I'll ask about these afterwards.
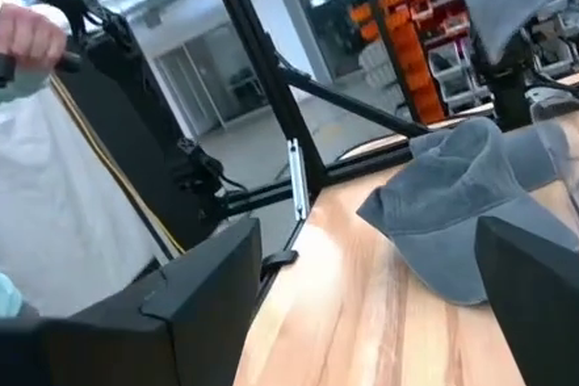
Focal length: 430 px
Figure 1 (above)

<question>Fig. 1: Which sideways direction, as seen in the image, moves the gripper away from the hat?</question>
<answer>left</answer>
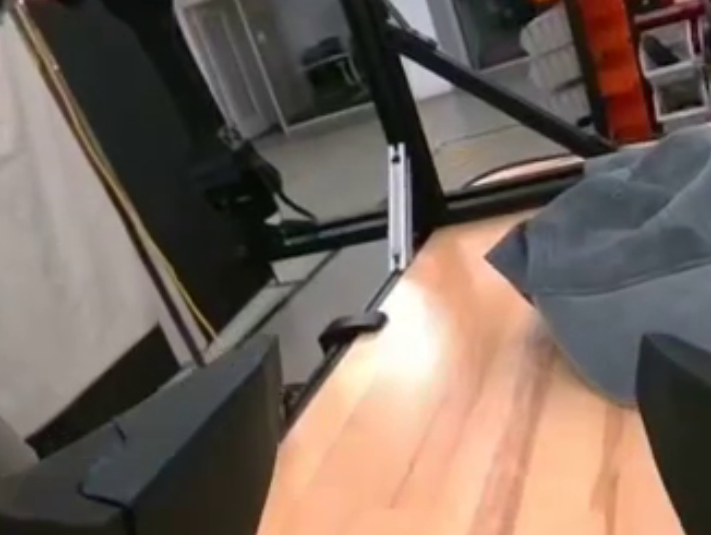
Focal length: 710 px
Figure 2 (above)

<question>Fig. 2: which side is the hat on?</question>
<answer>right</answer>
